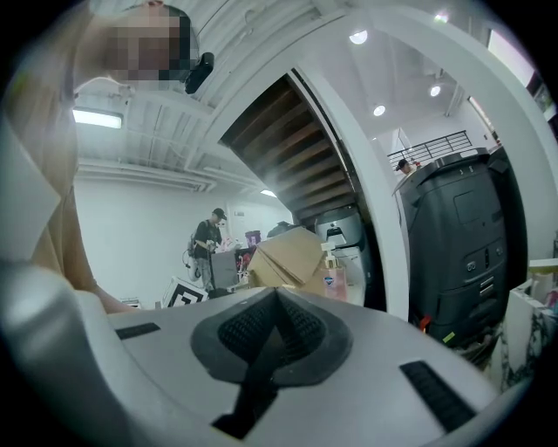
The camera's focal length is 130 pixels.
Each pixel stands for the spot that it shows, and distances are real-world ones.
[INFO] measured distance the spot at pixel (361, 257) to the spot at pixel (261, 264): 0.8m
[INFO] camera proximity the spot at pixel (261, 264) vs the spot at pixel (221, 167): The spot at pixel (261, 264)
[INFO] lens-to-spot at pixel (158, 223) distance: 2.0m
[INFO] lens-to-spot at pixel (274, 126) distance: 1.6m
[INFO] farther from viewpoint the spot at pixel (223, 170) vs the spot at pixel (378, 278): The spot at pixel (223, 170)
[INFO] the spot at pixel (361, 257) depth value: 0.9m
